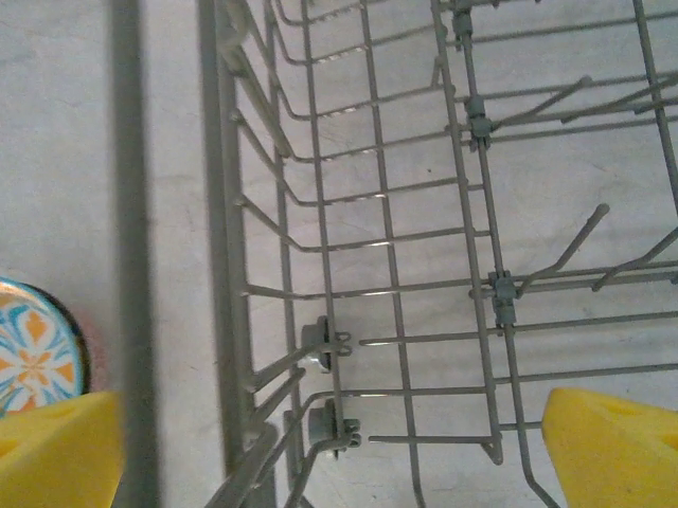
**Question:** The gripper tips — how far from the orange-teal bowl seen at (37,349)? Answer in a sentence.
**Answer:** The gap between the jaw tips and the orange-teal bowl seen at (37,349) is about 10.5 inches.

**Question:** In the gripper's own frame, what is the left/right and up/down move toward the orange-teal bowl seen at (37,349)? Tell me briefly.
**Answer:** Shift 7.7 inches to the left and 4.0 inches down.

